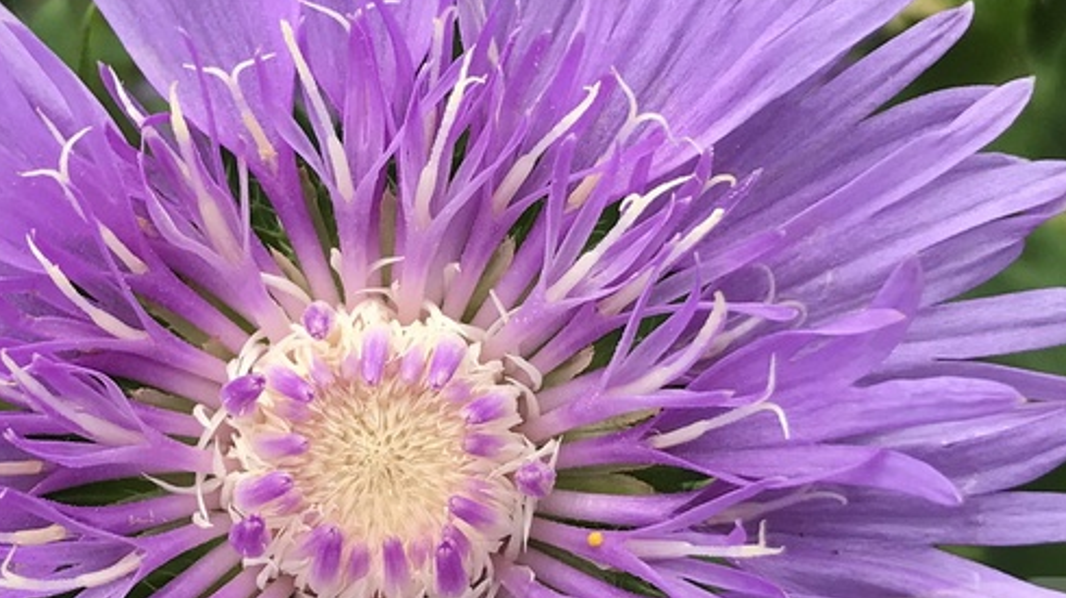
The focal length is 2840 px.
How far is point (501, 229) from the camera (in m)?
0.139
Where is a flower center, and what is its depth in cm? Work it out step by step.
Location: (375, 464)
Endpoints: (259, 340), (488, 594)
Size in the image = √((488 - 259)² + (594 - 340)²) = 342 px
Actual size ≈ 1.7 cm
Depth = focal length × actual size / size in the image = 2840 × 1.7 / 342 = 14.1 cm
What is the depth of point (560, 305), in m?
0.136
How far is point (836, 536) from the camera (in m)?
0.129
